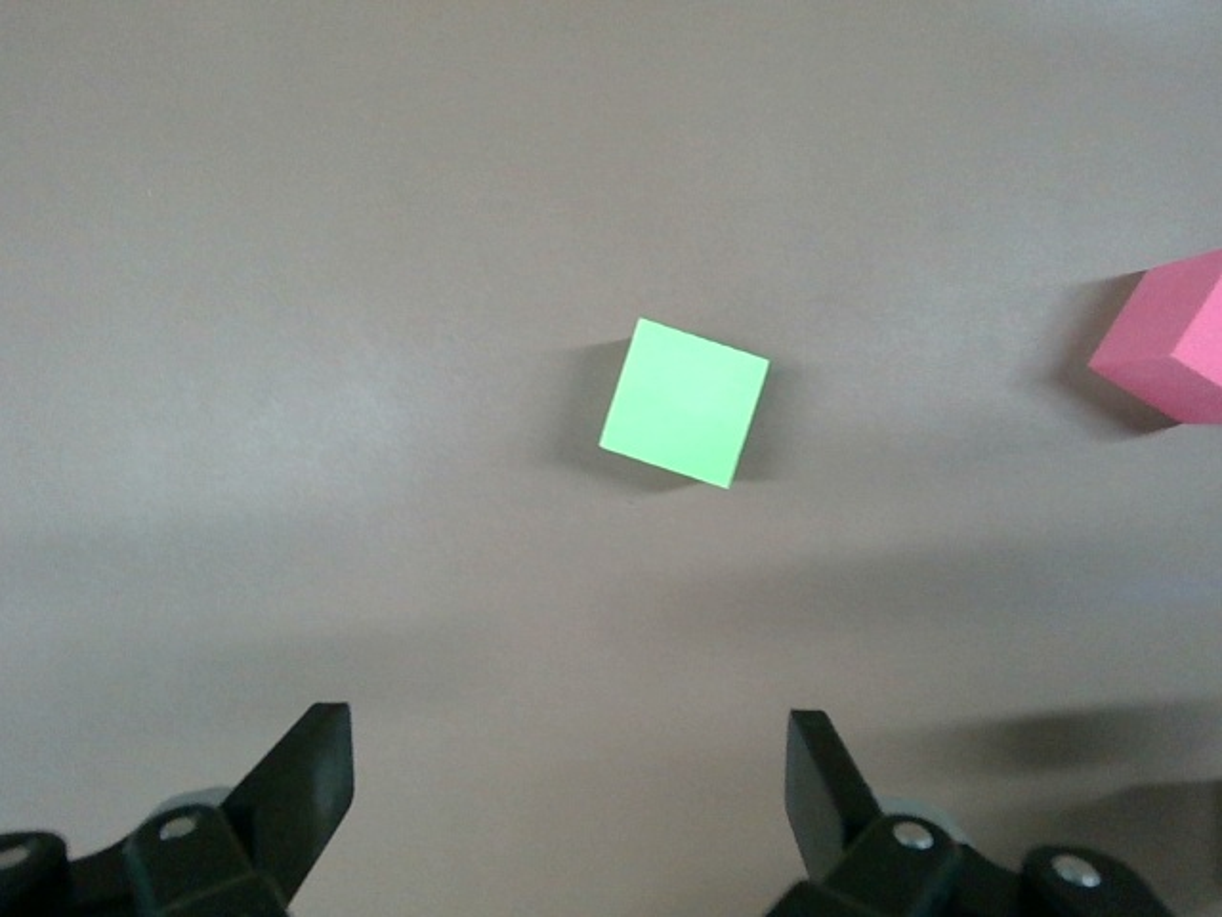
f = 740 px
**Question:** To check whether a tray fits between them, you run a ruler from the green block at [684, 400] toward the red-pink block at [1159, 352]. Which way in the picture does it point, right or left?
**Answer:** Right.

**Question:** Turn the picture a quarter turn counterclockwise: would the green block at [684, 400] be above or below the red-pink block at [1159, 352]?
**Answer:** Below.

